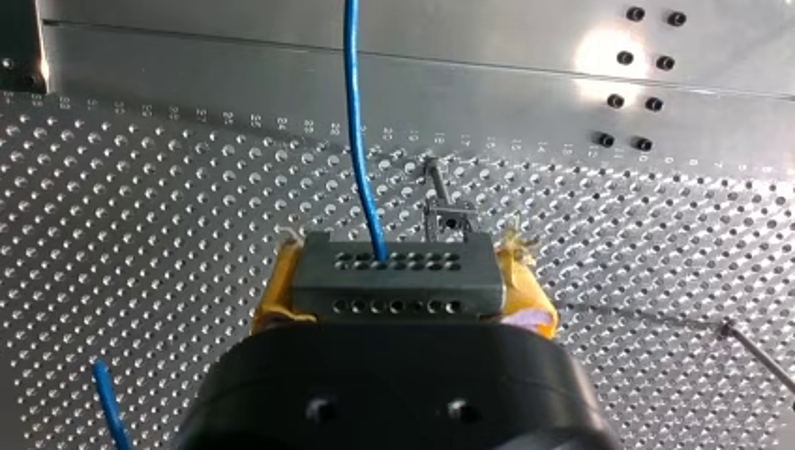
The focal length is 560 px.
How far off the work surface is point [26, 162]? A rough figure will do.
Point [26, 162] is 0 inches above the work surface.
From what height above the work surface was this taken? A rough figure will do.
The camera is 17 inches above the work surface.
